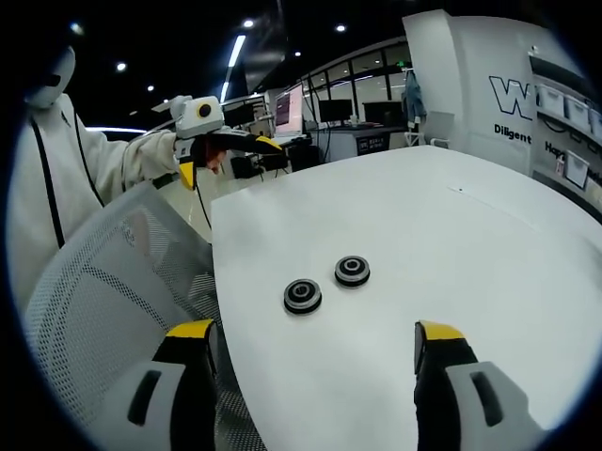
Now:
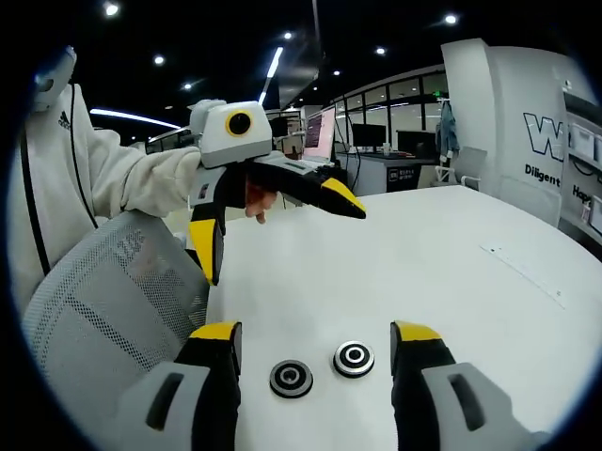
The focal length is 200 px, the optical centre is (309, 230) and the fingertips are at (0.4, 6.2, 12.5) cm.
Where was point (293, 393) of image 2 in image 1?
[306, 305]
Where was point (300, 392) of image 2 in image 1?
[312, 303]
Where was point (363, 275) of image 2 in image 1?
[346, 216]
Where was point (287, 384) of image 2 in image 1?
[300, 298]
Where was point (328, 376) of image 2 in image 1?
[333, 287]
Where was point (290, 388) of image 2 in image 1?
[302, 301]
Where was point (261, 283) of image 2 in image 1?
[256, 232]
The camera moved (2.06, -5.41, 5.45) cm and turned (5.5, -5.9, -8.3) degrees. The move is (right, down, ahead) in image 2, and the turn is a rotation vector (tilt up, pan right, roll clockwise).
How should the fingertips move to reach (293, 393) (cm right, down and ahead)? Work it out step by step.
In image 1: (306, 305)
Lens distortion: too large to triangulate
Estimated depth ≈ 13.9 cm
Right of the camera ≈ -1.5 cm
Down from the camera ≈ 15.1 cm
Offset = (right, down, depth) − fingertips = (-1.5, 15.1, 13.9) − (0.4, 6.2, 12.5) = (-1.9, 8.9, 1.4) cm
Would the fingertips close on that exact spot? no
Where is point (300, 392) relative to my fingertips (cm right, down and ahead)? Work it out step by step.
In image 1: (312, 303)
Lens distortion: too large to triangulate
Estimated depth ≈ 14.1 cm
Right of the camera ≈ -0.9 cm
Down from the camera ≈ 15.1 cm
Offset = (right, down, depth) − fingertips = (-0.9, 15.1, 14.1) − (0.4, 6.2, 12.5) = (-1.3, 8.9, 1.6) cm
Would the fingertips close on that exact spot? no
